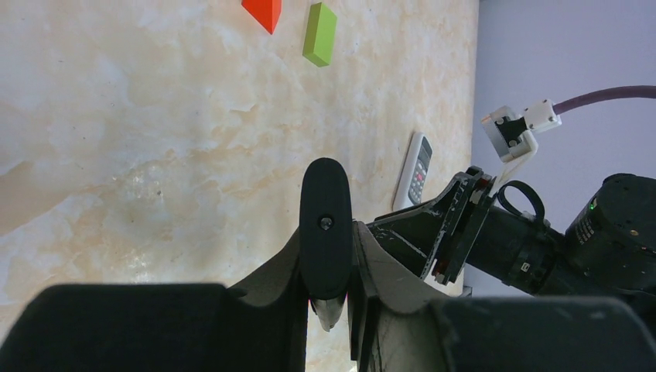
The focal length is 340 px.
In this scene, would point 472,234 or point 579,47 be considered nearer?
point 472,234

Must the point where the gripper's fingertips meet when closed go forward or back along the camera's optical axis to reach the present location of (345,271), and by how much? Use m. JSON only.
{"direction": "back", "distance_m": 0.062}

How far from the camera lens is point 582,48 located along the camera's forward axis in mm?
700

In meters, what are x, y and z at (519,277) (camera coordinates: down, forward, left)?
(0.073, 0.265, -0.148)

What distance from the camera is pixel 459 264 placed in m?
0.277

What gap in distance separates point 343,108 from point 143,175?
0.216 metres

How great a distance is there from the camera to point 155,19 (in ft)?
0.659

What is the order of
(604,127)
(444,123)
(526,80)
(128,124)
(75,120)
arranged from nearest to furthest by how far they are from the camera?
(75,120), (128,124), (444,123), (604,127), (526,80)

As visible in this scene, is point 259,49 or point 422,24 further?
point 422,24

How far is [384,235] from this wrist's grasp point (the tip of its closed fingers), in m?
0.179

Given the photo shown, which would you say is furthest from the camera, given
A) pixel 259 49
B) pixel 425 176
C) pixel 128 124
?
pixel 425 176

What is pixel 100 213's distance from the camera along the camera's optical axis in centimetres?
18.4

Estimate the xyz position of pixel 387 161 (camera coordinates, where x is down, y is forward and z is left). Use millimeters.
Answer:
(-33, 450, -73)

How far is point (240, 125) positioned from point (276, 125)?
0.124 feet

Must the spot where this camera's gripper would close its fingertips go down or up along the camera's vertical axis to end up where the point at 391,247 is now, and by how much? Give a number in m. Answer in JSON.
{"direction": "down", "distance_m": 0.038}

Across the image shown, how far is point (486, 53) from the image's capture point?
2.669ft

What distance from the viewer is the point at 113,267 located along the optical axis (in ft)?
0.627

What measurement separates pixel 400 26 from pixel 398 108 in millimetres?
110

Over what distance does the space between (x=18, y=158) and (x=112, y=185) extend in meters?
0.042

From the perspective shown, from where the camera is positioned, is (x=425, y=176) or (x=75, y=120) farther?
(x=425, y=176)

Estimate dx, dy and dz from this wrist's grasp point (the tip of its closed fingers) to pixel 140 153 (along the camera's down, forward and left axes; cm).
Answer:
(-3.9, 5.0, 11.6)

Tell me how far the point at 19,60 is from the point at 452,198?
10.97 inches

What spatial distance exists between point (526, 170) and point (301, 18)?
667mm

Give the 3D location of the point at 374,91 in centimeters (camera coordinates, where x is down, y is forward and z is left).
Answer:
(-11.7, 41.2, -5.1)

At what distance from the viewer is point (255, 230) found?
0.274 metres

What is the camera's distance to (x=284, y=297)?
7.5cm

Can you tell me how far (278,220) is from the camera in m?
0.294
